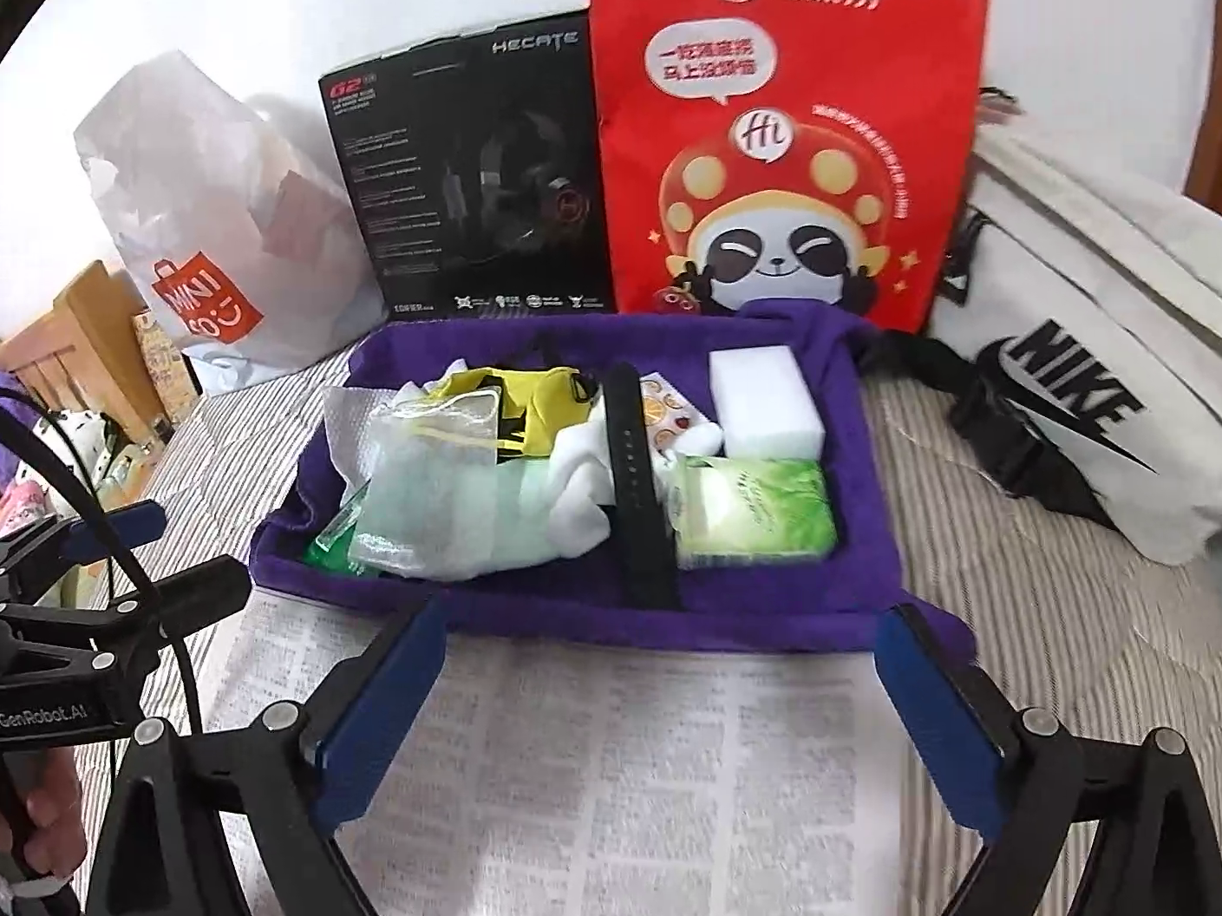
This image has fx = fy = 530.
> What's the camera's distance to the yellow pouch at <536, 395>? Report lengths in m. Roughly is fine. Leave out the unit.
0.28
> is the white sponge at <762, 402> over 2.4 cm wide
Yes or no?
Yes
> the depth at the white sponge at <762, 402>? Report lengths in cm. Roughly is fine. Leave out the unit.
29
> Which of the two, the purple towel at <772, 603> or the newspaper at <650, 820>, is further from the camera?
purple towel
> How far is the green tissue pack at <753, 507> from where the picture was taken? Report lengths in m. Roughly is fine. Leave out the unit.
0.25
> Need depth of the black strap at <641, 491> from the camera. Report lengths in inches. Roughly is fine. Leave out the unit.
10
